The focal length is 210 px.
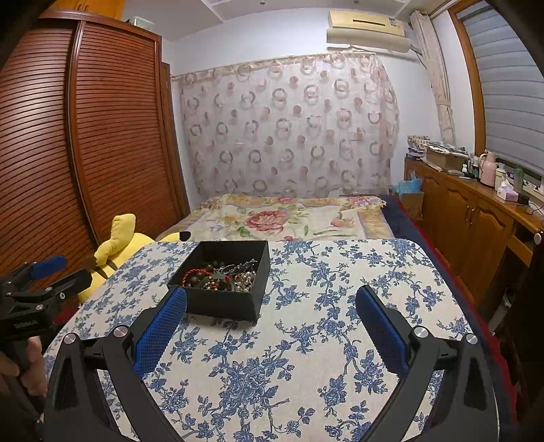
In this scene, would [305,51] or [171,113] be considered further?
[171,113]

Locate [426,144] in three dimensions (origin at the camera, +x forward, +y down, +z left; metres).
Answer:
(1.391, -0.772, -1.402)

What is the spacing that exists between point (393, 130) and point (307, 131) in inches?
35.90

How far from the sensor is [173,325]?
0.291 feet

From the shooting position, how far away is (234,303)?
0.252 m

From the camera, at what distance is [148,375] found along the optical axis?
0.596ft

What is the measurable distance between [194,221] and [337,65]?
77.17 inches

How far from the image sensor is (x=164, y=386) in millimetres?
171

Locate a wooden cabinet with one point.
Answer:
[476, 217]

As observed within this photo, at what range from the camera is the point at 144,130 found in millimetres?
992

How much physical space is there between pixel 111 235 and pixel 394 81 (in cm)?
255.0

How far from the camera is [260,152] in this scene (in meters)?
2.065

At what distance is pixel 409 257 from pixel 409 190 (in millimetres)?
1588

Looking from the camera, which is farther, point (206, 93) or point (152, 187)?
point (206, 93)

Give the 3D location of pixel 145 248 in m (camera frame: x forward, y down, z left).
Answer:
(0.493, 0.050, 0.340)

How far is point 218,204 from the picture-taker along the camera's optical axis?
1442 millimetres

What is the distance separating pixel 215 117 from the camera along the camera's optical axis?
6.414 ft

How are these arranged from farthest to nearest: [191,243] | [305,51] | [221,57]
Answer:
[221,57]
[305,51]
[191,243]
